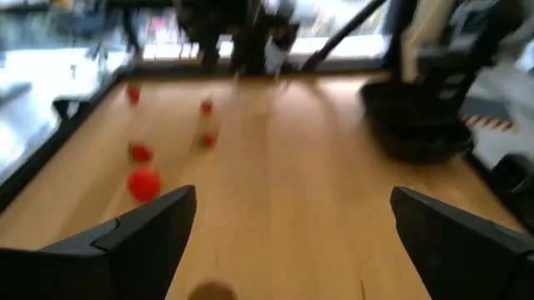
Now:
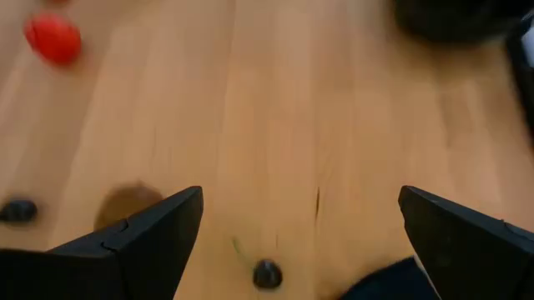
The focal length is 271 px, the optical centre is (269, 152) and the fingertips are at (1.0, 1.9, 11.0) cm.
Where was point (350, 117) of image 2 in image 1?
[367, 218]
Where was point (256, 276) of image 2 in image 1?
out of view
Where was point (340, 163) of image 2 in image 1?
[371, 257]
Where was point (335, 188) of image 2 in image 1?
[374, 279]
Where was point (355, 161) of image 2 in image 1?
[382, 253]
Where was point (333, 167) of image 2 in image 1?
[366, 260]
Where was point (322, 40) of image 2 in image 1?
[332, 168]
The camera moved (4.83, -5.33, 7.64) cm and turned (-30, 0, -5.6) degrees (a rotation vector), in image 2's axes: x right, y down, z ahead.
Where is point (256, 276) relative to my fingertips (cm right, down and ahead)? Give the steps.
Same point in image 1: out of view, so can't triangulate
Depth: about 22.6 cm
Right of the camera = (x - centre x) * depth / focal length = (256 - 269) * 22.6 / 271 = -1.1 cm
Down from the camera = (y - centre y) * depth / focal length = (276 - 152) * 22.6 / 271 = 10.3 cm
Offset = (right, down, depth) - fingertips = (-1.1, 10.3, 22.6) - (1.0, 1.9, 11.0) = (-2.1, 8.4, 11.6) cm
Would closing now pinch that exact spot? no
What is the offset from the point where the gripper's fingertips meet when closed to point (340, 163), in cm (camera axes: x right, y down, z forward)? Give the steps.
Same point in image 1: (371, 257)
Lens distortion: small
Corrected for the turn = (371, 257) rotated by (30, 0, 5.6) degrees = (361, 119)
Disparity in y = 119 - 163 = -44 px
Pixels from centre = 119 - 152 = -33 px
Depth = (focal length * move down - pixels from centre * move ahead) / disparity = (271 * (-5.33) - (-33) * 7.64) / (-44) = (-1444.43 - (-252.12)) / (-44) = -1192.31 / (-44) = 27.1 cm
Right of the camera = (x - centre x) * depth / focal length = (340 - 269) * 27.1 / 271 = 7.1 cm
Down from the camera = (y - centre y) * depth / focal length = (163 - 152) * 27.1 / 271 = 1.1 cm
Offset = (right, down, depth) - fingertips = (7.1, 1.1, 27.1) - (1.0, 1.9, 11.0) = (6.1, -0.8, 16.1) cm
Would closing now pinch that exact spot? no
